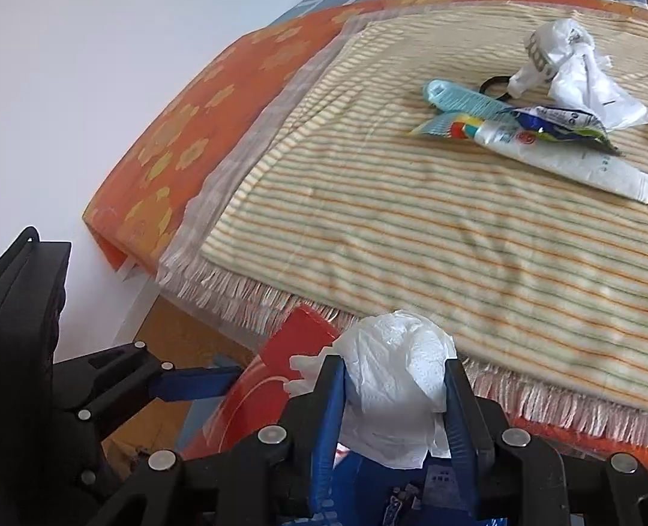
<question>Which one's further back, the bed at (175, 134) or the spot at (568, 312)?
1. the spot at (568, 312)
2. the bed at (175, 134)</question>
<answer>2. the bed at (175, 134)</answer>
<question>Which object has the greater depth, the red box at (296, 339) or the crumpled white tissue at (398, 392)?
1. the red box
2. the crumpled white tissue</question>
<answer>1. the red box</answer>
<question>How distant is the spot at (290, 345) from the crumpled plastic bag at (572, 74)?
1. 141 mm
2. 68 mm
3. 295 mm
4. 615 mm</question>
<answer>3. 295 mm</answer>
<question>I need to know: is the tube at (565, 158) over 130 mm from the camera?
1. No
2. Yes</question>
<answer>2. Yes</answer>
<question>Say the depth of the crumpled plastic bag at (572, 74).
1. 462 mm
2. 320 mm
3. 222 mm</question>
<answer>3. 222 mm</answer>
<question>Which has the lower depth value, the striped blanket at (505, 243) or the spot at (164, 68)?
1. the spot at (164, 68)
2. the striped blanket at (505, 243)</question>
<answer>2. the striped blanket at (505, 243)</answer>
